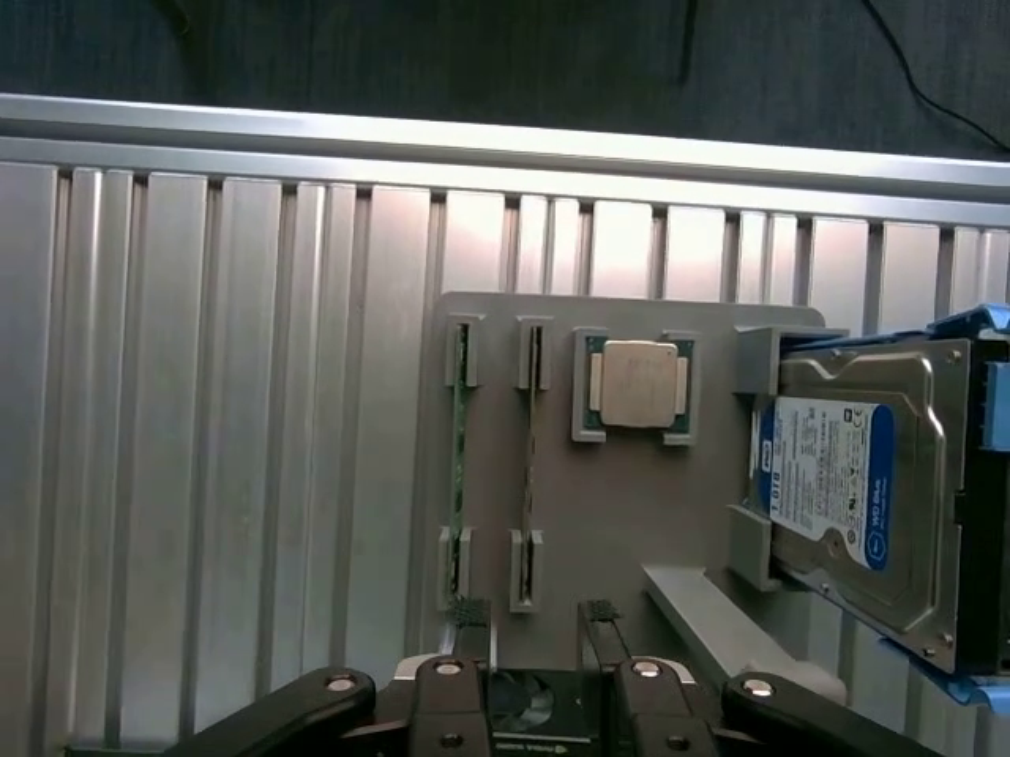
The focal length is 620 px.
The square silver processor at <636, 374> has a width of 1.6 in.
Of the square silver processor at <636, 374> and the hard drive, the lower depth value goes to the hard drive.
